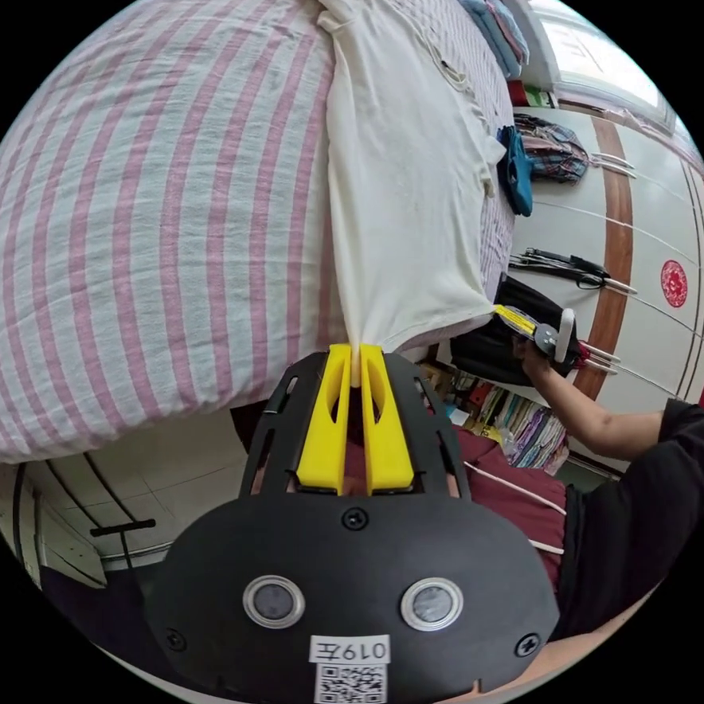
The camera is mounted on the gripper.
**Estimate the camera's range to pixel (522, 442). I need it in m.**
2.01

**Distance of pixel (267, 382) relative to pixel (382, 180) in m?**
0.34

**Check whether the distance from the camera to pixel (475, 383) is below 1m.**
No.

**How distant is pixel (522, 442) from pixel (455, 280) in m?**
2.55

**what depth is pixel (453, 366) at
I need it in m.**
2.51

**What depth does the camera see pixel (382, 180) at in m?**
0.28

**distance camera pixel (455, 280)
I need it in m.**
0.53

